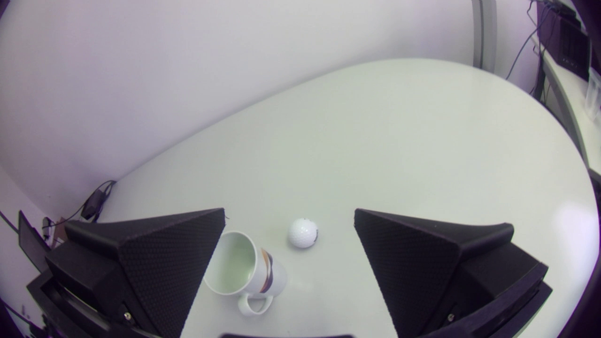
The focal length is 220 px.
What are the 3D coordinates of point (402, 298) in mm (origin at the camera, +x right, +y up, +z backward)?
(42, -54, -61)

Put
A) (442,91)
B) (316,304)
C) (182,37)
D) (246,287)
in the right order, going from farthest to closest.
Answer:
(182,37) → (442,91) → (316,304) → (246,287)

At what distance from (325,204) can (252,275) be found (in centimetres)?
17.2

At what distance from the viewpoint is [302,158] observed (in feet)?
1.374

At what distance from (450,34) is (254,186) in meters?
0.809

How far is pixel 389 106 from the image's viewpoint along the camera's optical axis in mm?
413

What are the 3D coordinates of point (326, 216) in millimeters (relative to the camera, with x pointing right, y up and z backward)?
(52, -89, -319)

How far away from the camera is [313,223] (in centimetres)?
32.0

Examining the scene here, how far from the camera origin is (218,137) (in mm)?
612

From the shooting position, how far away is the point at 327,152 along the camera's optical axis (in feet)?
1.320

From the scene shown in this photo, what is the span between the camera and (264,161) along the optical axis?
17.99 inches

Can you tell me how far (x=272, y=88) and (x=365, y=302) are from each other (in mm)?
591

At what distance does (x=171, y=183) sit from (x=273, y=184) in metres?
0.357

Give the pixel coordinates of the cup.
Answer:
(244, 269)

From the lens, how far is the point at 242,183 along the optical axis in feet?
1.444

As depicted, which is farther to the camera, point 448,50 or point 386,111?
point 448,50

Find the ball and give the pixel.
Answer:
[303,232]

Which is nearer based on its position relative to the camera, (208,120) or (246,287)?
(246,287)

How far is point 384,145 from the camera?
1.172ft
